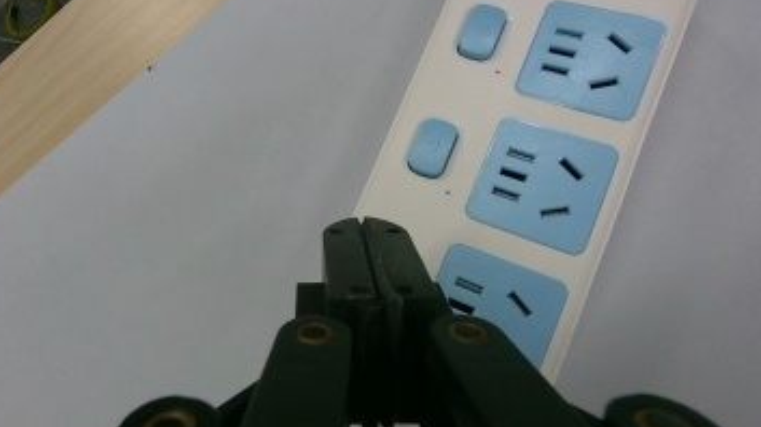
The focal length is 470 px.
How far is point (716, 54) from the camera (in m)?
0.159
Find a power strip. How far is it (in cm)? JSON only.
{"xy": [509, 156], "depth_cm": 13.9}
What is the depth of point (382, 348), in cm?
8.0
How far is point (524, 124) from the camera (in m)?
0.140
